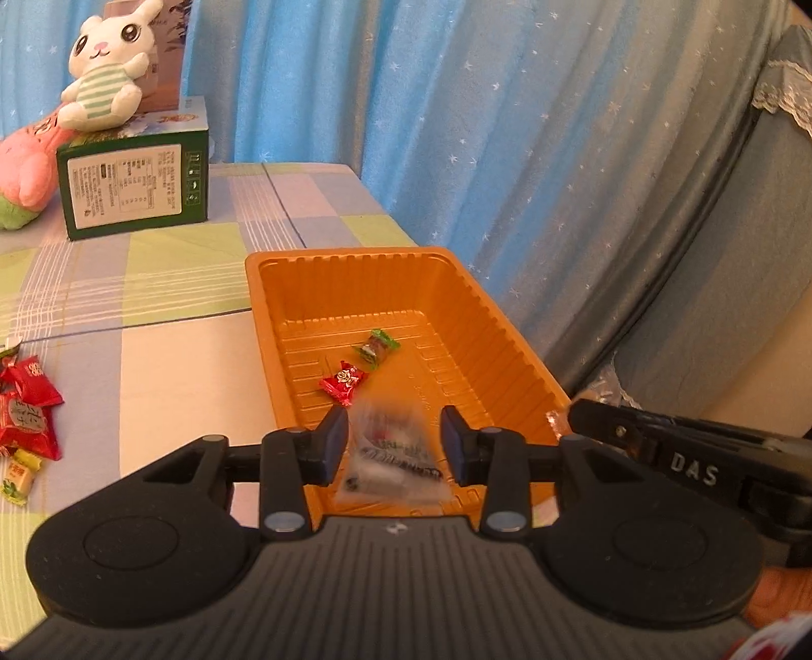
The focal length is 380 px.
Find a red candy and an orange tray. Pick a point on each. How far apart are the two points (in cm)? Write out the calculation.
Red candy: at (339, 386), depth ≈ 30.2 cm
Orange tray: at (317, 303), depth ≈ 36.2 cm
Offset in the image plane ≈ 7.6 cm
Depth offset = 36.2 - 30.2 = 6.0 cm
Distance = sqrt(offset in the image plane^2 + depth offset^2) = sqrt(7.6^2 + 6.0^2) = 9.7 cm
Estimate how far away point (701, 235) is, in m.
0.825
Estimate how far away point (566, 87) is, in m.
0.698
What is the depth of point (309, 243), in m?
0.466
